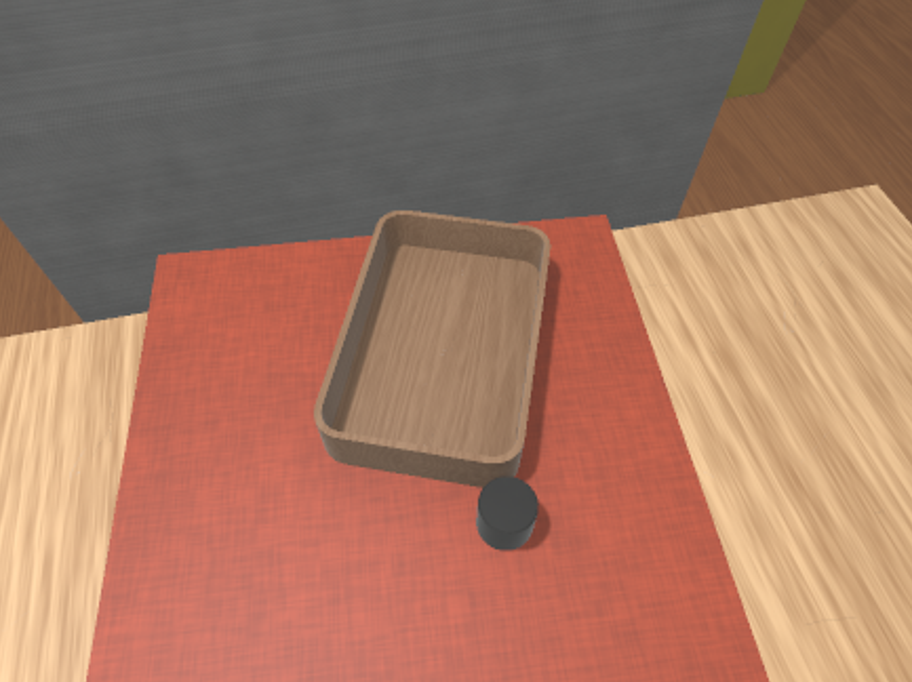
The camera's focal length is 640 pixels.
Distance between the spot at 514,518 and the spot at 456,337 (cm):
17
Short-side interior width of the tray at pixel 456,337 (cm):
13
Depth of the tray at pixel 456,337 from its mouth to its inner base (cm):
4
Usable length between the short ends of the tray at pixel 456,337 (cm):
20
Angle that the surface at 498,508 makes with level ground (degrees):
0
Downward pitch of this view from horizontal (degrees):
55
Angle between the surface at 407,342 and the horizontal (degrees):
0
